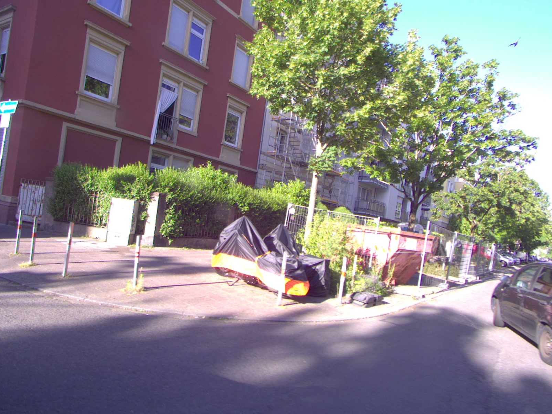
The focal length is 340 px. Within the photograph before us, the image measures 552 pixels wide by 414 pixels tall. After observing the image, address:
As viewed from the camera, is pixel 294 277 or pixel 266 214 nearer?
pixel 294 277

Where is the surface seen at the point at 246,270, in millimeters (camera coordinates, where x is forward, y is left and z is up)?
(7123, 622, -1297)

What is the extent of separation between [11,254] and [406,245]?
9953mm

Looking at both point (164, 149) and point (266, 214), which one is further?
point (164, 149)

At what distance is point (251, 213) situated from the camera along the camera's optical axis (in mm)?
13382

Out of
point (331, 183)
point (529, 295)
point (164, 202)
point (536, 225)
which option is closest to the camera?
point (529, 295)

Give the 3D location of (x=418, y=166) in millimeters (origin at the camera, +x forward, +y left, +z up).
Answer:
(16940, -6934, 1890)

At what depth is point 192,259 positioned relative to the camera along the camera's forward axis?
372 inches

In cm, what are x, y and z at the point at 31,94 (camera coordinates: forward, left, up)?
(1116, 819, 360)

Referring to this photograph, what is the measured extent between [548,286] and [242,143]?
15451mm

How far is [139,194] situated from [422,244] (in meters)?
8.66

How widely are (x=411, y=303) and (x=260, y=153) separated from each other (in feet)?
43.8

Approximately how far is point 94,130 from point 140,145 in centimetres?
196

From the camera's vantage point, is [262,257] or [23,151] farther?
[23,151]

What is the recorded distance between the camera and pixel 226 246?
7.38 m

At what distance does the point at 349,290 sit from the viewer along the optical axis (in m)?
8.31

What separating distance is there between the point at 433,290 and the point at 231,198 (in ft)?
25.3

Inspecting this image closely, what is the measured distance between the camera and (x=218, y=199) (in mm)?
12188

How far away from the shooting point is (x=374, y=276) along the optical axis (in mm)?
8931

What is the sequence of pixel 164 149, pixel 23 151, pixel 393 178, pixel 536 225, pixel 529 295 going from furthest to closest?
pixel 536 225, pixel 393 178, pixel 164 149, pixel 23 151, pixel 529 295

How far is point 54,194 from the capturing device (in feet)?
35.0

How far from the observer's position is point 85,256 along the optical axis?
26.0 feet

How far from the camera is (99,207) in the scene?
10713 mm
